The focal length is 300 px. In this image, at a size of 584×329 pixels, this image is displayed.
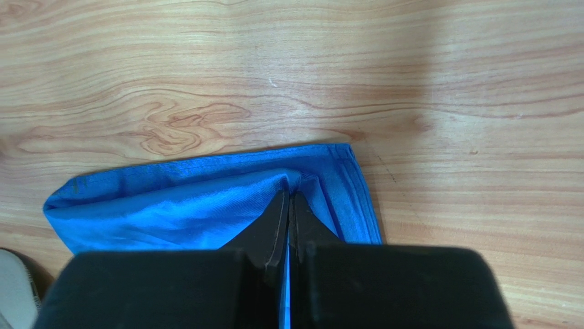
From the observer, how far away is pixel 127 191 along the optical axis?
0.682 feet

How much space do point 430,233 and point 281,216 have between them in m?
0.09

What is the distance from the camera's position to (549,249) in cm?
13.5

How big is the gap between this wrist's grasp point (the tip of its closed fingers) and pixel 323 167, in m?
0.02

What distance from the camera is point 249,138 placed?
15.7 cm

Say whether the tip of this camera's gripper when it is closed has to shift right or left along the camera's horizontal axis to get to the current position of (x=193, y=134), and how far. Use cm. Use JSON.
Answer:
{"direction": "left", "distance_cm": 5.4}

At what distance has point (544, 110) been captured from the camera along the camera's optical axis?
11.0 cm

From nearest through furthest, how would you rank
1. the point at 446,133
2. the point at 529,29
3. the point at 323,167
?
the point at 529,29
the point at 446,133
the point at 323,167

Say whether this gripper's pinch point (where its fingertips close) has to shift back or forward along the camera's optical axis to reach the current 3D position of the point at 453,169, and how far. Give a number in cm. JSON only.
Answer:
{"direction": "back", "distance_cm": 1.8}

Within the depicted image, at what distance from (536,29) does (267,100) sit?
106mm

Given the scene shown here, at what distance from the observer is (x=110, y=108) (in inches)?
7.03

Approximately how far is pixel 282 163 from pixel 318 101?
0.131ft

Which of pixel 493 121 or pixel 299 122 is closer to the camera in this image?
pixel 493 121

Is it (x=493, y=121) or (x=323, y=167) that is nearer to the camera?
(x=493, y=121)

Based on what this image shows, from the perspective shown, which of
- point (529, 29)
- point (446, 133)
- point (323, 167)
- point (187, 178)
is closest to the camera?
point (529, 29)

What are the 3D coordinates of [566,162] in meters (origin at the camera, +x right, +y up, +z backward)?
(0.111, 0.000, -0.116)

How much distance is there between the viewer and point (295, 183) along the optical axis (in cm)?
15.5

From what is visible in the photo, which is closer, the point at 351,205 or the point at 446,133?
the point at 446,133

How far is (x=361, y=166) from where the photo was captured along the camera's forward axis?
0.14 meters

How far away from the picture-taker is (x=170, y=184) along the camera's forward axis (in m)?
0.19

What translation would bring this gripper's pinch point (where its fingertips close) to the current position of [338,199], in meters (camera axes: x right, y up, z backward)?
(0.027, -0.002, -0.005)

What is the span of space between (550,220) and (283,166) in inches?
4.89

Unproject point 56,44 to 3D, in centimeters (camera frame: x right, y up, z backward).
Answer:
(-13.3, 6.9, -16.7)

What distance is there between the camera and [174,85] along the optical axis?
0.511 feet

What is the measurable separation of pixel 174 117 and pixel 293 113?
0.232ft

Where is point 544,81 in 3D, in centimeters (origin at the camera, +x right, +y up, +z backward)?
(9.3, 3.0, -10.6)
